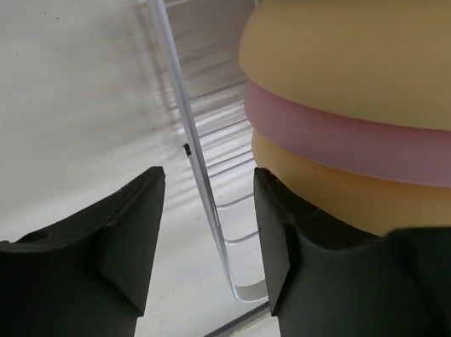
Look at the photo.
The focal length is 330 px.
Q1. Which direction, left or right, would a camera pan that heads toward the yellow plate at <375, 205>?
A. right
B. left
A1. A. right

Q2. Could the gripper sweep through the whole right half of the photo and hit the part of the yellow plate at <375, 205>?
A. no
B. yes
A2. B. yes

